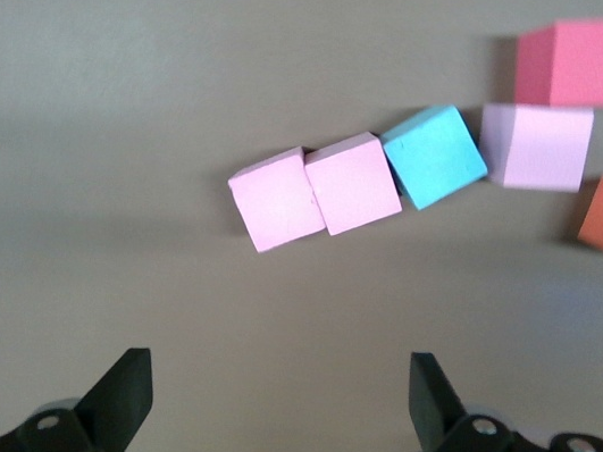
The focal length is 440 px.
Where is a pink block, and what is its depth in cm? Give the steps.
Location: (574, 61)
Edge pixels: (578, 19), (578, 105)
Size in pixels = 105 - 19 = 86 px
Real size: about 6.0 cm
Distance from the camera = focal length * real size / size in pixels = 440 * 6.0 / 86 = 30.7 cm
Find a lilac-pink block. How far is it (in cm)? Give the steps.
Location: (354, 189)
Edge pixels: (316, 195), (388, 170)
Size in pixels = sqrt((388 - 316)^2 + (195 - 170)^2) = 76 px
Real size: about 5.9 cm
Distance from the camera = focal length * real size / size in pixels = 440 * 5.9 / 76 = 34.2 cm
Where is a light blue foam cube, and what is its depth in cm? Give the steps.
Location: (433, 155)
Edge pixels: (394, 173), (469, 136)
Size in pixels = sqrt((469 - 394)^2 + (173 - 136)^2) = 84 px
Real size: about 6.3 cm
Distance from the camera = focal length * real size / size in pixels = 440 * 6.3 / 84 = 33.0 cm
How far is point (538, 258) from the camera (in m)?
0.42
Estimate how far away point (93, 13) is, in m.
0.37
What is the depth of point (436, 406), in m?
0.12
